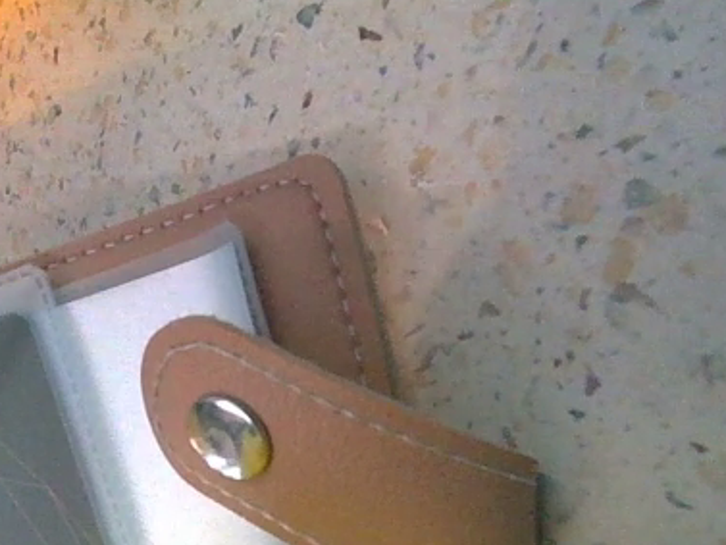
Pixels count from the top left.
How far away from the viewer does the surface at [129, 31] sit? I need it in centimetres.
Roughly 13.4 cm from the viewpoint.

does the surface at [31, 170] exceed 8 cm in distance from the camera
yes

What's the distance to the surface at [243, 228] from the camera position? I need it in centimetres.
About 9.3 cm from the camera.

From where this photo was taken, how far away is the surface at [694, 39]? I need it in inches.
Somewhere near 2.9 in.

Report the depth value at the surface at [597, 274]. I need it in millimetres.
78 mm or so.

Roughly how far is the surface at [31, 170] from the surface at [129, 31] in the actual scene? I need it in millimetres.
42 mm

